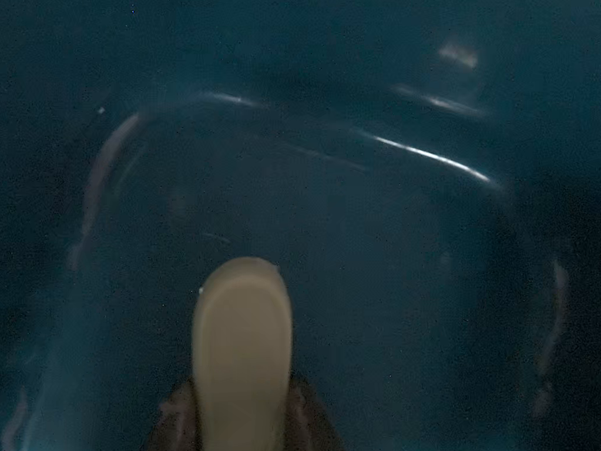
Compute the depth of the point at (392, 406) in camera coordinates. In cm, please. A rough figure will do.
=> The point at (392, 406) sits about 12 cm away.
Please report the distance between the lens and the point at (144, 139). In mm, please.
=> 109 mm or so.
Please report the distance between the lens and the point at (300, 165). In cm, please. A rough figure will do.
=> It's about 12 cm away.
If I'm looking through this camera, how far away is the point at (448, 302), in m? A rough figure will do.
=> The point at (448, 302) sits about 0.13 m away.
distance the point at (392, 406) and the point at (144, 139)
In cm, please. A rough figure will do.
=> The distance is about 10 cm.
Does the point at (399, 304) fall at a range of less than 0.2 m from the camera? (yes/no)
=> Yes.
